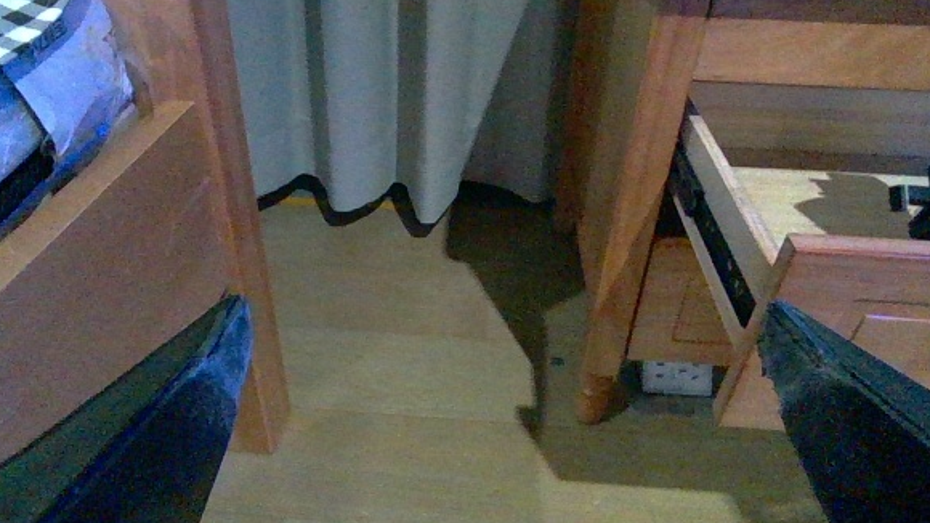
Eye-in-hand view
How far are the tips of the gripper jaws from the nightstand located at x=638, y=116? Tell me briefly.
43.6 centimetres away.
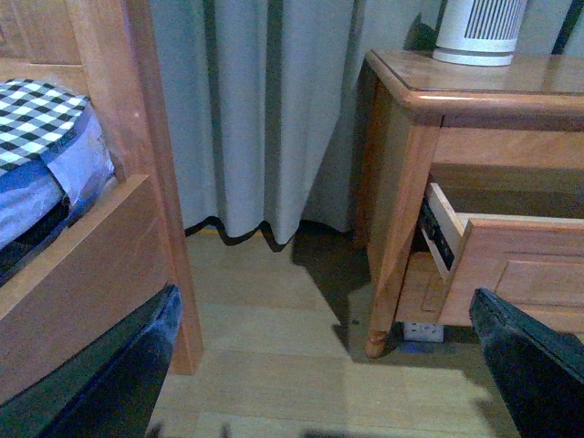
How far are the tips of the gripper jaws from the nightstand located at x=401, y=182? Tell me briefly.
43.6 centimetres away.
